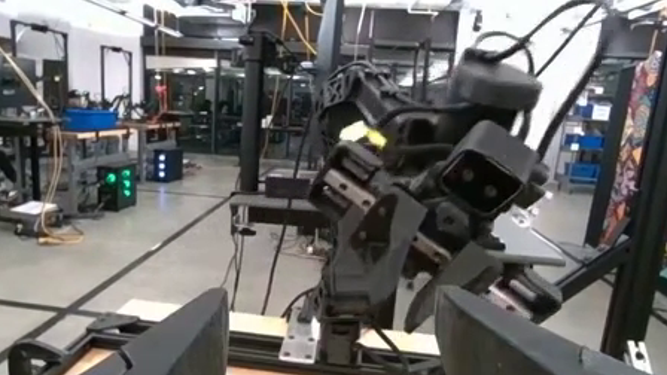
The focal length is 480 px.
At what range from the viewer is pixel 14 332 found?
2.247 m

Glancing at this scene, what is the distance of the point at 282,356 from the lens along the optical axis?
66.4cm

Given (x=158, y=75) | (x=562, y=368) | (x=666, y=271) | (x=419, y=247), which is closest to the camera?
(x=562, y=368)

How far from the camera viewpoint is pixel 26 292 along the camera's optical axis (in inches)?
106.51

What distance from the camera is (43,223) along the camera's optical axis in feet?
12.261

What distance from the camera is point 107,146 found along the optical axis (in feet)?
16.494

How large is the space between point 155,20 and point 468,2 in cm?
338.4

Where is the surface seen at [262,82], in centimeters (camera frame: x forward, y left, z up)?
(119.3, 17.6, 25.7)

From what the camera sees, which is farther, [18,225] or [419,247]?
[18,225]

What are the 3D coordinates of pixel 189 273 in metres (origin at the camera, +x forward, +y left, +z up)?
(3.248, 1.002, -0.595)

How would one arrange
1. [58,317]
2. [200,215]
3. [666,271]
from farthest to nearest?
1. [200,215]
2. [666,271]
3. [58,317]

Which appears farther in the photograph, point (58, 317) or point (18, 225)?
point (18, 225)

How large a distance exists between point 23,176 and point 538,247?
440.7 centimetres

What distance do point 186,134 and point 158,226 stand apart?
1.739m

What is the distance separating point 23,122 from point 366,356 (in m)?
4.160

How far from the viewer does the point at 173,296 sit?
9.302 feet

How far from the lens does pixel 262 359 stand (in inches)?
26.01

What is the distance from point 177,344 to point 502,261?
301 mm

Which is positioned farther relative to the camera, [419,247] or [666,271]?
[666,271]

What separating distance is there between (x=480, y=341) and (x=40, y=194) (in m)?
5.045

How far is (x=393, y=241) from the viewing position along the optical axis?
1.022 feet

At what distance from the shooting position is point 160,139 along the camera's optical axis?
5.791 m

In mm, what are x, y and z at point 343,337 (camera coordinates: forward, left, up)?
(666, -13, -209)
